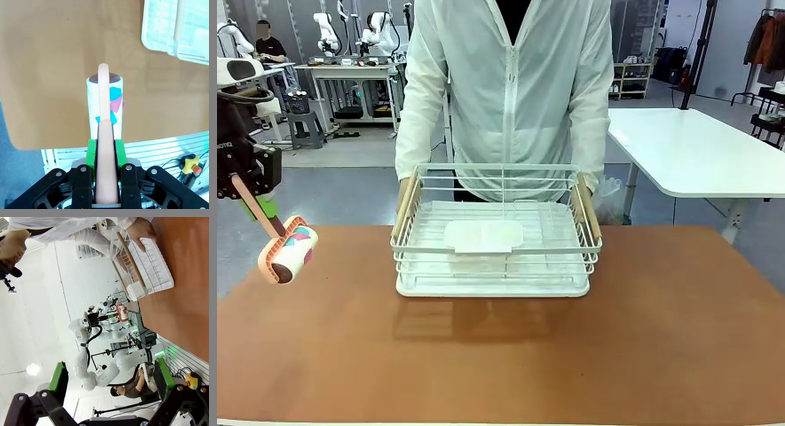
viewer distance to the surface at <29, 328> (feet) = 12
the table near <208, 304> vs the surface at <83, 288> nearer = table near <208, 304>
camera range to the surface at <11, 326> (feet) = 11
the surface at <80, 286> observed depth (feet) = 12
